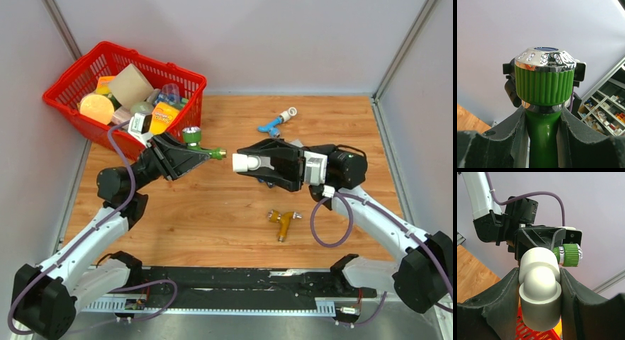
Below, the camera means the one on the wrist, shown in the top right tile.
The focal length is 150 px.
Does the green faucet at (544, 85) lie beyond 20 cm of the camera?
No.

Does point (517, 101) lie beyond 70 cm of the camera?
No.

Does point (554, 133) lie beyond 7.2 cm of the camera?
Yes.

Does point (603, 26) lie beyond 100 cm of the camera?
No.

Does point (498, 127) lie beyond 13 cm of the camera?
No.

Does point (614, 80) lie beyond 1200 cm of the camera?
No.

